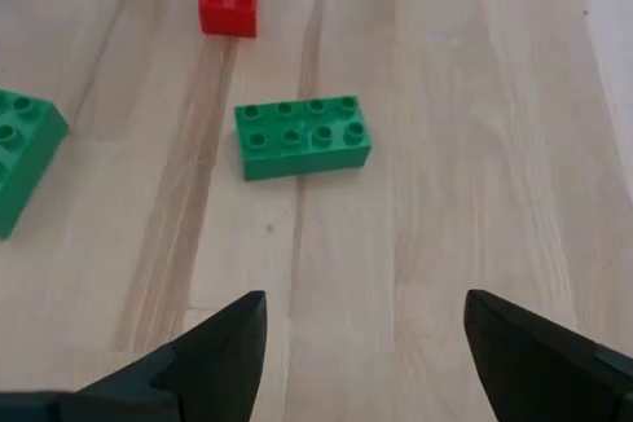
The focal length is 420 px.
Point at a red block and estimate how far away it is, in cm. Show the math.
Location: (225, 18)
Edges: (199, 18), (255, 18)
Span in pixels = 255 - 199 = 56 px
Real span ≈ 3.1 cm
Distance = focal length * real span / span in pixels = 420 * 3.1 / 56 = 23.2 cm
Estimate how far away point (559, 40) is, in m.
0.280
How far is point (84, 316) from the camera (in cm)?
17.5
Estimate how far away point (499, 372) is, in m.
0.088
